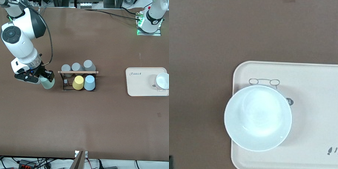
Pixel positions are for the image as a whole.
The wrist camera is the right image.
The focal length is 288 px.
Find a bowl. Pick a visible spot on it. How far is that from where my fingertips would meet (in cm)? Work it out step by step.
Where the fingertips would meet: at (260, 160), depth ≈ 16.4 cm
Bowl: at (259, 119), depth ≈ 54.5 cm
Forward = object depth − fingertip depth = 54.5 − 16.4 = 38.1 cm
Right of the fingertips ≈ -2.7 cm
Down from the fingertips ≈ 6.7 cm
Total distance = √(forward² + right² + down²) = √(38.1² + (-2.7)² + 6.7²) = 38.8 cm
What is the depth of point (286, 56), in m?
0.556
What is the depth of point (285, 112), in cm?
52.9
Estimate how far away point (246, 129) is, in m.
0.544
